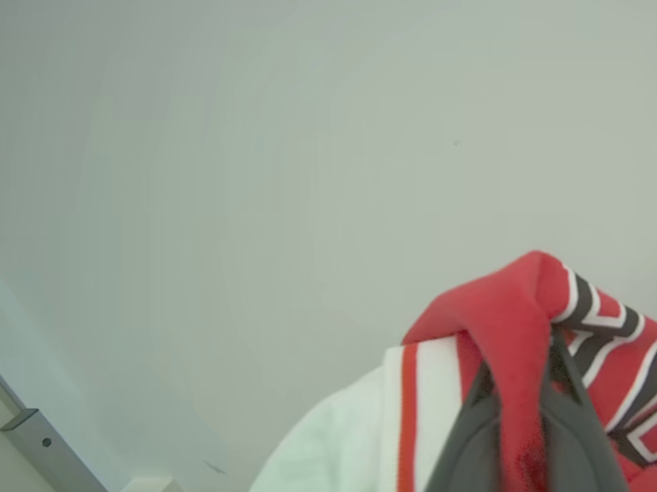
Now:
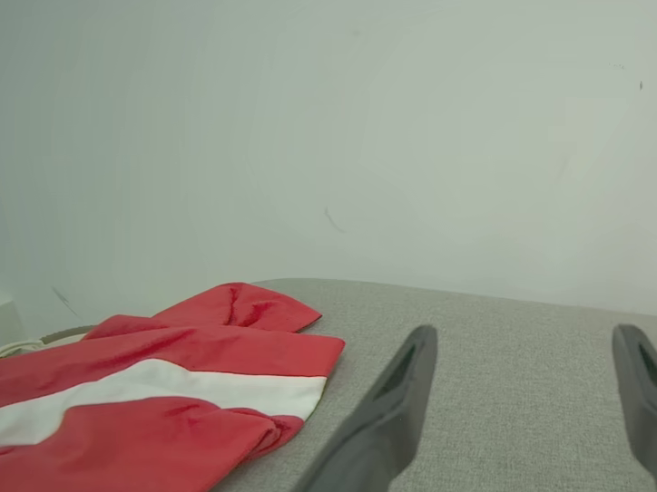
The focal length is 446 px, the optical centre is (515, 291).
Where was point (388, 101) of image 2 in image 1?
[503, 210]
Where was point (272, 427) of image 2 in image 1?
out of view
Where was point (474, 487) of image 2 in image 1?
out of view
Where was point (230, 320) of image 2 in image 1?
out of view
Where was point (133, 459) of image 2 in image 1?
out of view
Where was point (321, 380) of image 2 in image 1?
out of view
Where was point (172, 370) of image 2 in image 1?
out of view
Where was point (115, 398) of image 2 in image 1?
out of view
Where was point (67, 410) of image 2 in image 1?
out of view
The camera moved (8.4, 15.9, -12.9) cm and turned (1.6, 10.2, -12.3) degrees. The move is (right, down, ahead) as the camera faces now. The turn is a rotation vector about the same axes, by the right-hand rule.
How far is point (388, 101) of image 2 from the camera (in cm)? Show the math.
In image 1: (503, 210)
Lens distortion: small
Without the rotation = (503, 210) rotated by (-1.6, -10.2, 12.3) degrees = (440, 212)
Parallax in y = 212 − 101 = 111 px
Pixels from centre = 212 − 291 = -79 px
Depth = (focal length × move down − pixels from centre × move ahead) / parallax = (446 × 15.9 − (-79) × (-12.9)) / 111 = (7091.4 − 1019.1) / 111 = 6072.3 / 111 = 54.7 cm
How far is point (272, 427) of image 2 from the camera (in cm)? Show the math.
In image 1: out of view, so can't triangulate
Depth ≈ 22.4 cm
